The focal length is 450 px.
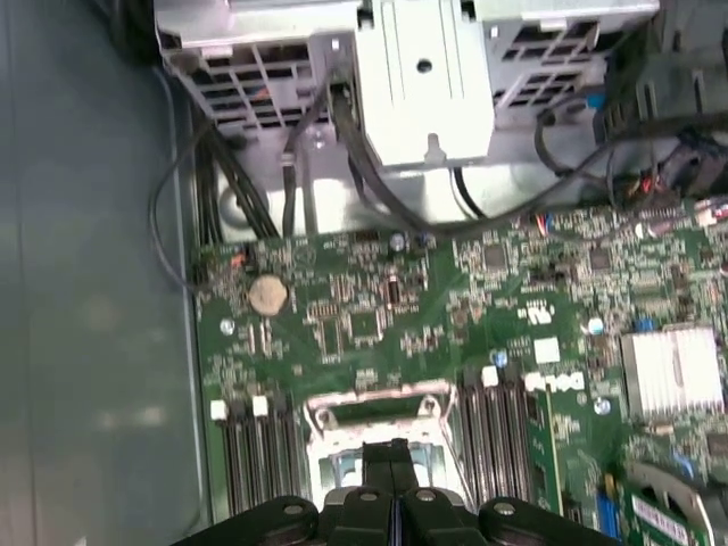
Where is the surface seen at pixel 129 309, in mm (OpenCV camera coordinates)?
(-91, 13, 176)

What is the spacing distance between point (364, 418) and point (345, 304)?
6.1 cm

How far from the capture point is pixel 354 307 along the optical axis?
0.792 feet

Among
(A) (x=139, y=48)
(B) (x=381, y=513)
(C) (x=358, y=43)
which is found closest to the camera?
(B) (x=381, y=513)

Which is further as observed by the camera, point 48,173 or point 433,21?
point 433,21

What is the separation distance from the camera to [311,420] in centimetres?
23.6

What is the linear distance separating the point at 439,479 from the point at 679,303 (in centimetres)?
16.3

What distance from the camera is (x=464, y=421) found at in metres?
0.24

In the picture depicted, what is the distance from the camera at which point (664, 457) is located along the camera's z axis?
24.0 cm

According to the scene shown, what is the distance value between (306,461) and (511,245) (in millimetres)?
158

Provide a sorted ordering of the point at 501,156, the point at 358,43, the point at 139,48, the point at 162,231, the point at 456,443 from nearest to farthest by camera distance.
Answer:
the point at 358,43
the point at 139,48
the point at 162,231
the point at 456,443
the point at 501,156

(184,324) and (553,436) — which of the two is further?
(184,324)

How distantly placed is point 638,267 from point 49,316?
0.27 metres

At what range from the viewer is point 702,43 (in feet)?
0.57

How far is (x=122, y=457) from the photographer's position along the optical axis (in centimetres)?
15.9

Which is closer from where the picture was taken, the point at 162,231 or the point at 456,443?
the point at 162,231

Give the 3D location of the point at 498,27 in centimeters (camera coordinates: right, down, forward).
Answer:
(5.4, -9.8, 17.6)

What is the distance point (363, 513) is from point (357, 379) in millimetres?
143

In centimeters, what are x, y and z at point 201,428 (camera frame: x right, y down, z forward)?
(-8.3, 7.8, 23.3)

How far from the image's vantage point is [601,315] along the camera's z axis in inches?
9.61

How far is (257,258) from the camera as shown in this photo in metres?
0.24

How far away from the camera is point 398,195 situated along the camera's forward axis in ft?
0.85

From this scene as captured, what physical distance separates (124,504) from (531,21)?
234mm
